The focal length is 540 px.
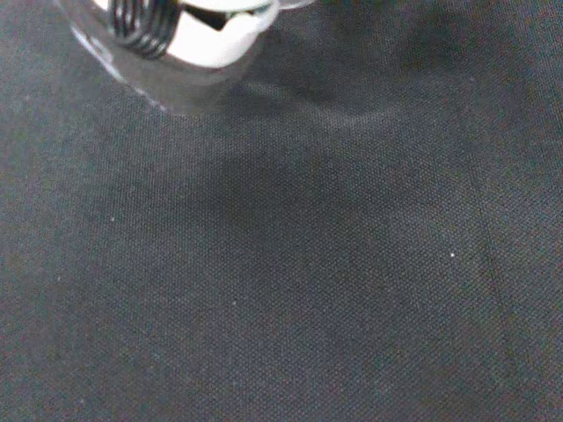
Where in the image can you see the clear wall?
[177,83]

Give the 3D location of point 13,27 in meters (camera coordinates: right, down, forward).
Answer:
(-0.086, -0.059, 0.172)

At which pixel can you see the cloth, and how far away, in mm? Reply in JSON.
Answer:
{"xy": [308, 264], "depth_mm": 137}

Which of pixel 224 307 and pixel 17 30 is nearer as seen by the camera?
pixel 224 307

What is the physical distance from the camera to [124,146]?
15.4 cm

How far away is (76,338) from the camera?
0.133 meters

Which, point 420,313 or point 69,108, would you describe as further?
point 69,108

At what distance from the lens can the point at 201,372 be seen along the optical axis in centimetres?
12.8

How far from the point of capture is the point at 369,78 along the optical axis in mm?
157

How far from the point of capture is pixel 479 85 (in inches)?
6.00

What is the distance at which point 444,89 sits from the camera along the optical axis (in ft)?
0.504

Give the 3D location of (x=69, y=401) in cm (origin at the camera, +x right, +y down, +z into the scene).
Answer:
(-5.0, 4.5, 12.7)

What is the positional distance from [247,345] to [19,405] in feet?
0.180

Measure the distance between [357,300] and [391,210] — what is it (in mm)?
26

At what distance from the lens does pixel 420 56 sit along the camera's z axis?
0.157 m

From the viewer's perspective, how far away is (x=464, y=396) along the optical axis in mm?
123

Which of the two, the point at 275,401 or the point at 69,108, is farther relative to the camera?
the point at 69,108

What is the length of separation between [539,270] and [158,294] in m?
0.094

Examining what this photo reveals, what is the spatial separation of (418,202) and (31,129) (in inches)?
4.40
